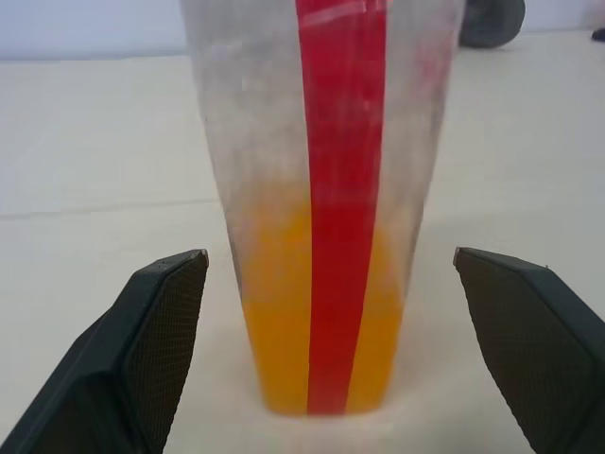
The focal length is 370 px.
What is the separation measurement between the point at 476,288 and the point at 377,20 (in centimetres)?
6.4

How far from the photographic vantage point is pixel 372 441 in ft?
0.396

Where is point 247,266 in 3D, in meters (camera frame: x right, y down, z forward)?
(-0.014, 0.010, 0.094)

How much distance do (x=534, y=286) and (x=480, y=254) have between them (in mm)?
20

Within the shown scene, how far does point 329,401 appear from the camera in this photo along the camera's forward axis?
119 mm

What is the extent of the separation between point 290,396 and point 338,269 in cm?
5.7

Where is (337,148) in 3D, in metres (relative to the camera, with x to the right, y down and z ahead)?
(0.006, -0.015, 0.072)

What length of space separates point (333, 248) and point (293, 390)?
58 millimetres

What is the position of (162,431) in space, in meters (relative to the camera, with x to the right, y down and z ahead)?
(-0.027, 0.038, 0.070)

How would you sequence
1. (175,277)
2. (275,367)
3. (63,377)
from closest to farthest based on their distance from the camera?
(63,377) → (175,277) → (275,367)

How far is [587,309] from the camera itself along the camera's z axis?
0.066 meters

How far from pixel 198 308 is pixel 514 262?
0.242 feet

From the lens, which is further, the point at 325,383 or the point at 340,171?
the point at 325,383

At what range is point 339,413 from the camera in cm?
12.4

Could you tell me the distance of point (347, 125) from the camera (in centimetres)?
7.1

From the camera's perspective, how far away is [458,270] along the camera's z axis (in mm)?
99

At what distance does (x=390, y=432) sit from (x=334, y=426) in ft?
0.060

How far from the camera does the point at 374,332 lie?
0.340 ft

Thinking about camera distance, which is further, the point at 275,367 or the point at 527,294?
the point at 275,367

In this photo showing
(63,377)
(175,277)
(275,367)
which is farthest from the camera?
(275,367)

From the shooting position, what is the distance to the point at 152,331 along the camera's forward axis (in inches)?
2.62

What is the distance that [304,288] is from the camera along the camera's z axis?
3.52 inches
